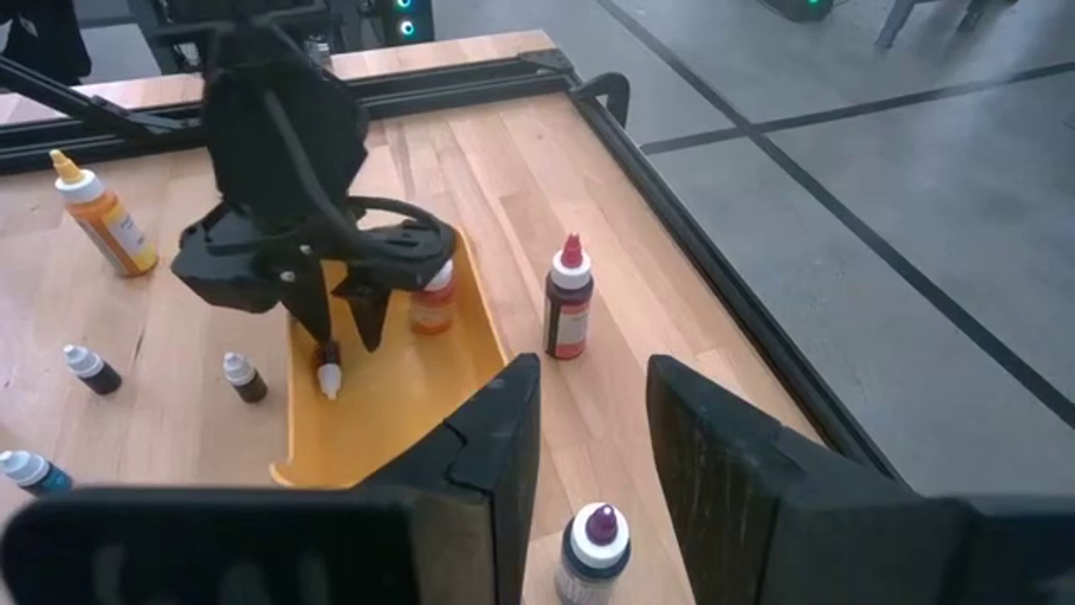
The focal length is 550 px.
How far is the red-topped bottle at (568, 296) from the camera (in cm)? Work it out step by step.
Real size ≈ 3.1 cm
Endpoints: (546, 295), (589, 297)
Apparent size = sqrt((589 - 546)^2 + (297 - 295)^2) = 43 px
Depth = focal length * real size / apparent size = 550 * 3.1 / 43 = 39.7 cm
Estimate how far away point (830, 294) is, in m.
1.62
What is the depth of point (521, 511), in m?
0.08
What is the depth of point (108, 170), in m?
0.60
